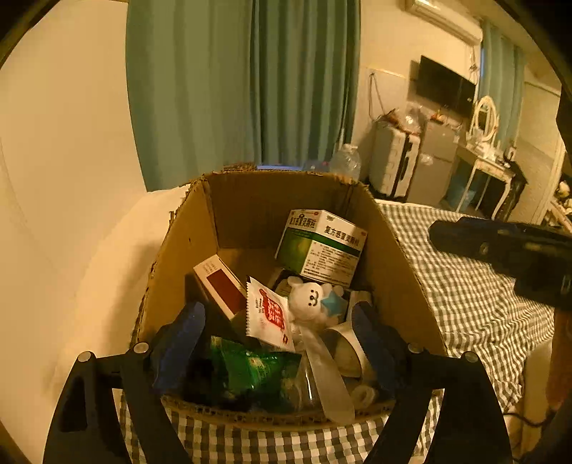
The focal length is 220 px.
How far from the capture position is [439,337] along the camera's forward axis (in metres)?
0.122

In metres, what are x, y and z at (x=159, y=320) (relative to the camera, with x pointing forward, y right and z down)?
(0.139, -0.090, 0.059)

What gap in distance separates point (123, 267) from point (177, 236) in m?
0.226

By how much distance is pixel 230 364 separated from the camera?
151mm

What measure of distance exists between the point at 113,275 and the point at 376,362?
0.411 metres

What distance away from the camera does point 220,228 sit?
1.046 ft

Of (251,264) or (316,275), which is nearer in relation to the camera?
(316,275)

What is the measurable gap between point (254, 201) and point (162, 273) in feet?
0.539

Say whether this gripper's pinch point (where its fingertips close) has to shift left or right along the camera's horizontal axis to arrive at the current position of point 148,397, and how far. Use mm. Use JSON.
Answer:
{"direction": "left", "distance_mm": 40}

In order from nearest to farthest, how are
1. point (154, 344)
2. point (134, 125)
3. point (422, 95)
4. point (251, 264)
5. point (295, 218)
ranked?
1. point (154, 344)
2. point (295, 218)
3. point (251, 264)
4. point (134, 125)
5. point (422, 95)

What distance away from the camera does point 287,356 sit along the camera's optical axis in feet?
0.584

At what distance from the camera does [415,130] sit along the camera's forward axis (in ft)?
4.273

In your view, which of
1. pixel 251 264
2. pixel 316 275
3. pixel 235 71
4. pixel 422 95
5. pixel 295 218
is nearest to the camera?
pixel 316 275

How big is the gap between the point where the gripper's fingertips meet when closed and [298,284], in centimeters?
10.7

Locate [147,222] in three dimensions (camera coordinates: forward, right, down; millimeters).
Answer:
(407, -282, -40)

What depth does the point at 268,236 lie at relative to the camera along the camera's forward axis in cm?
32.9

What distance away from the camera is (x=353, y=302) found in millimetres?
227

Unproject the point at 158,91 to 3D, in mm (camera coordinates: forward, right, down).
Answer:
(472, -368, -454)

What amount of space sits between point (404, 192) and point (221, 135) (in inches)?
58.54

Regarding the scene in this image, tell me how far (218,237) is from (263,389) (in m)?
0.235

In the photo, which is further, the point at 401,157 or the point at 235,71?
the point at 401,157

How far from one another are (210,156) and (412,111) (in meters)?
1.745

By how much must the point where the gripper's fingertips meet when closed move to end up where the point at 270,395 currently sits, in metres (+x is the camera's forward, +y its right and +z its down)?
(0.022, -0.008, 0.095)

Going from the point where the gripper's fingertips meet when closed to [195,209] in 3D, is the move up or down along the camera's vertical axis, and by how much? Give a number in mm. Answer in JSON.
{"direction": "up", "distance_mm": 73}

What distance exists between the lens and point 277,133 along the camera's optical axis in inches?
72.82

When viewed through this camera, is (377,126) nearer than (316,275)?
No

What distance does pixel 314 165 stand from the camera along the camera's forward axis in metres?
1.672
